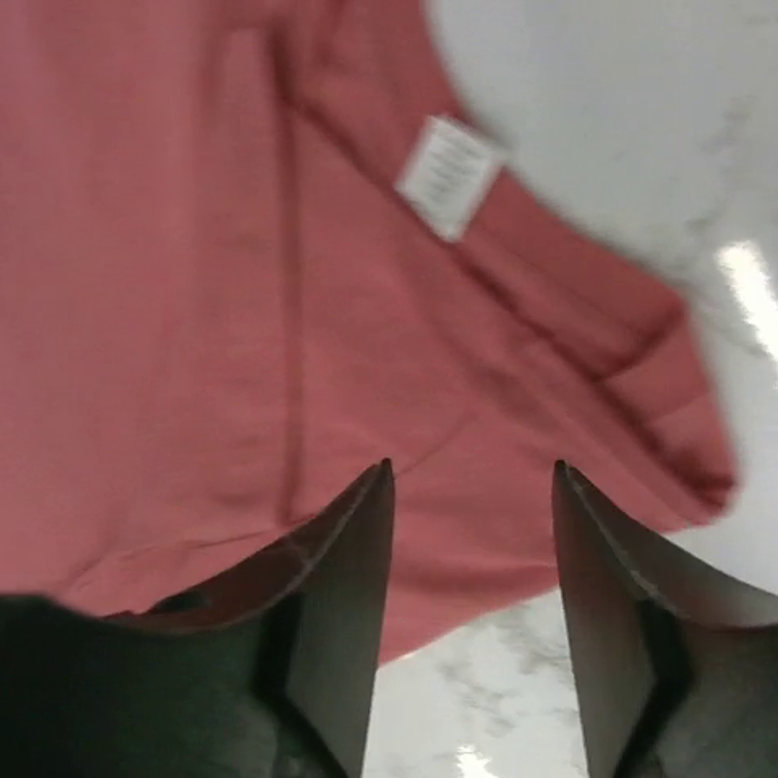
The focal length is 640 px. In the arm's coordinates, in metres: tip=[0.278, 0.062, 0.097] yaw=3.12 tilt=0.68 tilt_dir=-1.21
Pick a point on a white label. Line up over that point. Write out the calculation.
White label: pixel (446, 175)
Where the gripper would land: (540, 397)
Offset right in the picture ≈ -0.033 m
Offset up in the picture ≈ 0.074 m
Picture right, in the arm's axes = (cos(yaw), sin(yaw)) = (cos(3.12), sin(3.12)) = (-1.000, 0.022)
Picture up, in the arm's axes = (-sin(yaw), cos(yaw)) = (-0.022, -1.000)
Move = offset right × picture right + offset up × picture up = -0.033 × (-1.000, 0.022) + 0.074 × (-0.022, -1.000) = (0.031, -0.075) m
Goal = tip + move = (0.278, 0.062) + (0.031, -0.075) = (0.309, -0.013) m
Distance to move = √(0.031² + (-0.075)²) = 0.081 m
Lined up before the move (within 0.02 m)? 0.081 ≥ 0.02, so no
